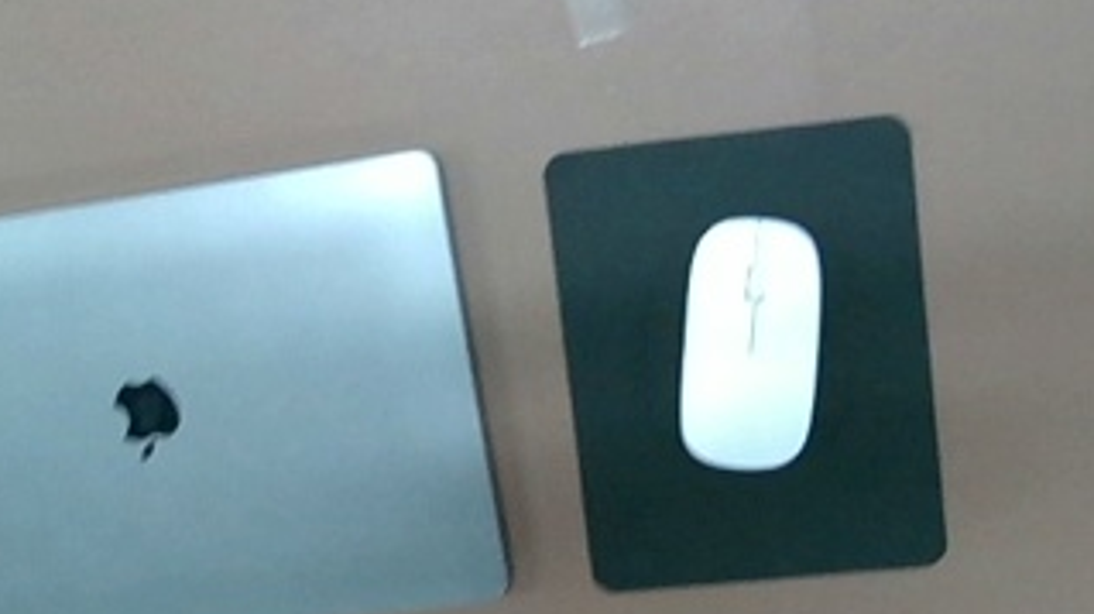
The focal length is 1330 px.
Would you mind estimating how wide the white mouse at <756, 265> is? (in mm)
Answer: 58 millimetres
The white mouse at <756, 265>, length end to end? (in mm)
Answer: 112 millimetres
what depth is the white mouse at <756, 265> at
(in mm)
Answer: 578 millimetres
